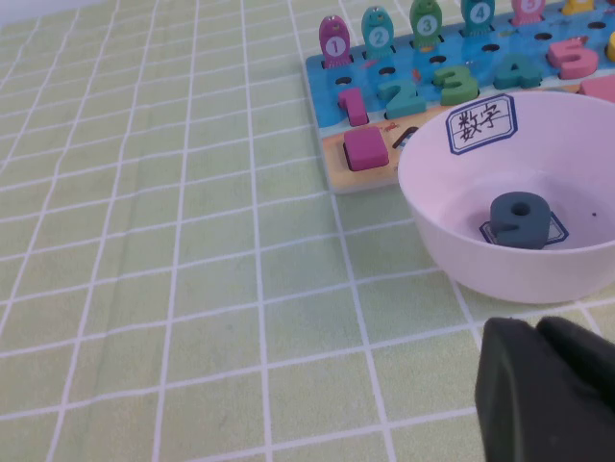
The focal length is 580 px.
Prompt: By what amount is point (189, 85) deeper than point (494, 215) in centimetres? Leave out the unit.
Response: 20.2

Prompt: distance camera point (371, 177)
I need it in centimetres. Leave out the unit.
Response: 34.8

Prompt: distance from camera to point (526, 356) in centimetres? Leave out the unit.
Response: 9.4

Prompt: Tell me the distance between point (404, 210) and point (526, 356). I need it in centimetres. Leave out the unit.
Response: 23.7

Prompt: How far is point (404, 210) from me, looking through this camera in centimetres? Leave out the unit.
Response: 32.8

